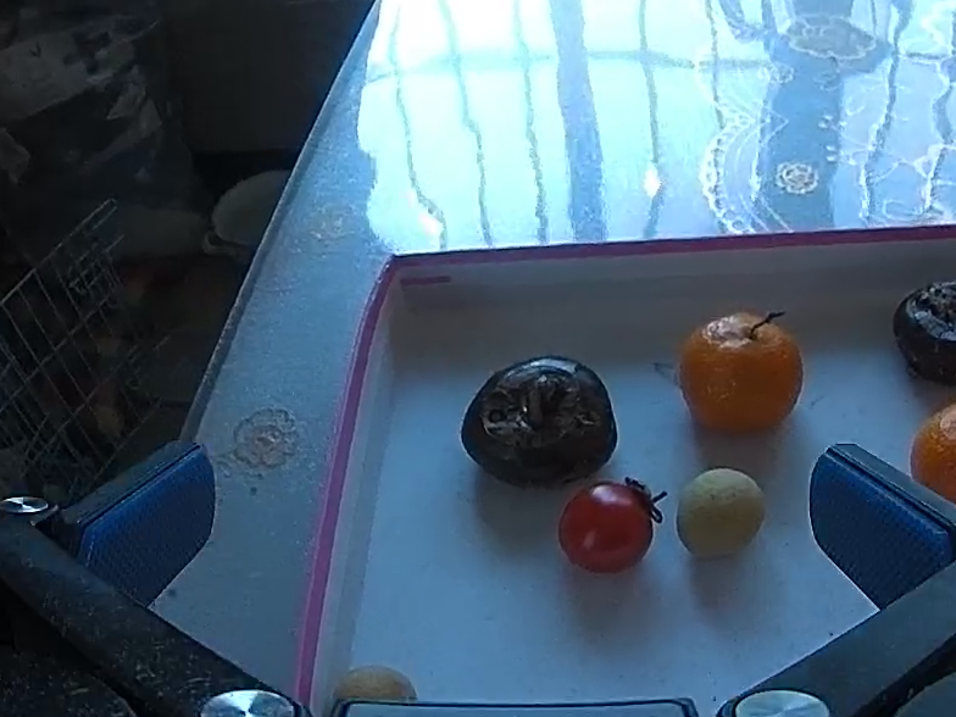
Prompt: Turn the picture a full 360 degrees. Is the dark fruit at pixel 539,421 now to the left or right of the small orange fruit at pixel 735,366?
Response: left

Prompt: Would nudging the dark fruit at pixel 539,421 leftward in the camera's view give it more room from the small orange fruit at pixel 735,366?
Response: yes

